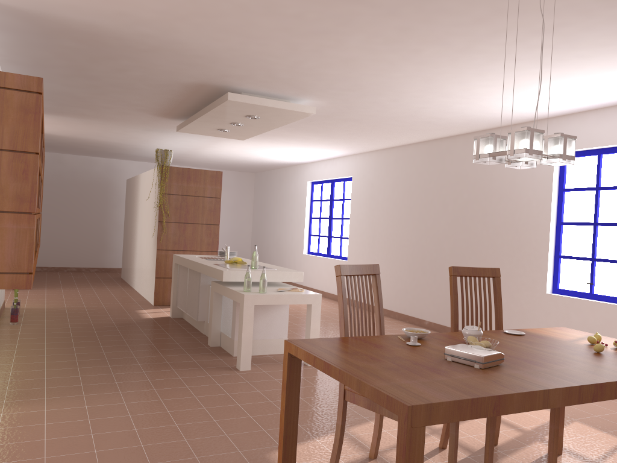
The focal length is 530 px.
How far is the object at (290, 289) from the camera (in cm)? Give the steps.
Edge pixels: (277, 290), (303, 289)
Real size: about 24.6 cm
Size in pixels = sqrt((303 - 277)^2 + (290 - 289)^2) = 26 px
Depth = focal length * real size / size in pixels = 530 * 24.6 / 26 = 501.5 cm
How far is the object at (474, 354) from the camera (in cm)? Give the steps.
Edge pixels: (444, 348), (502, 362)
Real size: about 24.0 cm
Size in pixels = sqrt((502 - 444)^2 + (362 - 348)^2) = 60 px
Depth = focal length * real size / size in pixels = 530 * 24.0 / 60 = 212.0 cm
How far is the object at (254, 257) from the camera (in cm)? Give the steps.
Edge pixels: (256, 245), (254, 268)
Real size: about 23.2 cm
Size in pixels = sqrt((256 - 254)^2 + (268 - 245)^2) = 23 px
Depth = focal length * real size / size in pixels = 530 * 23.2 / 23 = 534.6 cm
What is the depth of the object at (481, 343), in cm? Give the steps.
Edge pixels: (463, 338), (497, 344)
Real size: about 15.4 cm
Size in pixels = sqrt((497 - 463)^2 + (344 - 338)^2) = 35 px
Depth = focal length * real size / size in pixels = 530 * 15.4 / 35 = 233.2 cm
